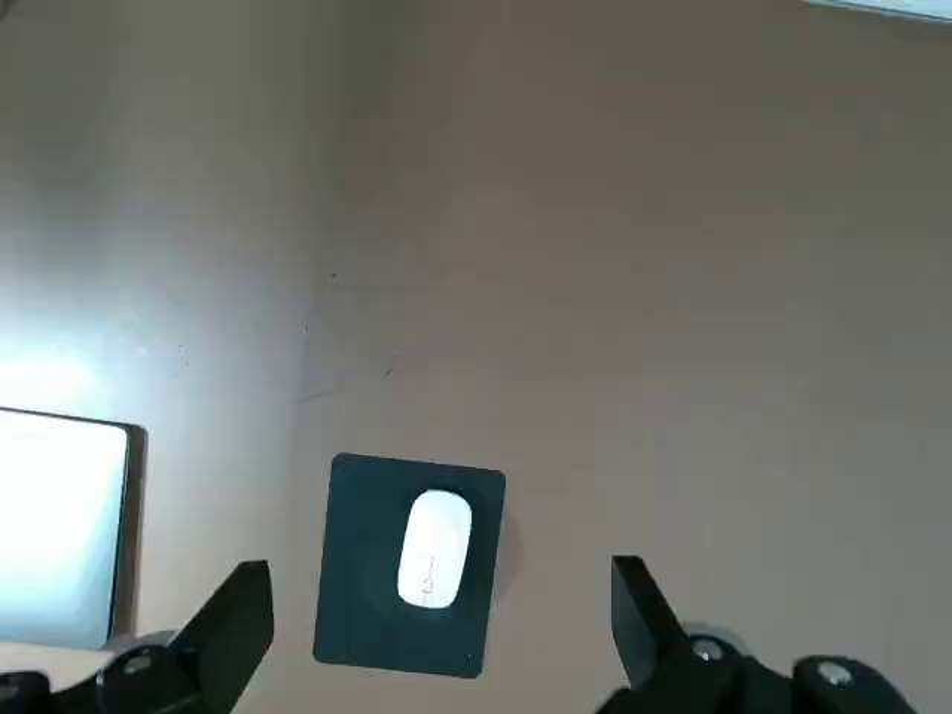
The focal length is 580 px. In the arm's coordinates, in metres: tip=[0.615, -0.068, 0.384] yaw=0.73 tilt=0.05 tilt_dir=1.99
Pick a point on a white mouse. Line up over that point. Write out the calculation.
White mouse: at (441, 513)
Going straight down, the gripper lands at: (463, 391)
Error right in the image ≈ -0.022 m
Error up in the image ≈ -0.107 m
Image right, in the arm's axes = (cos(yaw), sin(yaw)) = (cos(0.73), sin(0.73)) = (0.745, 0.667)
Image up, in the arm's axes = (-sin(yaw), cos(yaw)) = (-0.667, 0.745)
Move = error right × image right + error up × image up = -0.022 × (0.745, 0.667) + (-0.107) × (-0.667, 0.745) = (0.055, -0.094) m
Goal = tip + move = (0.615, -0.068) + (0.055, -0.094) = (0.670, -0.162) m
Length of the move = √(0.055² + (-0.094)²) = 0.109 m
Lined up to begin with (within 0.02 m)? 0.109 ≥ 0.02, so no
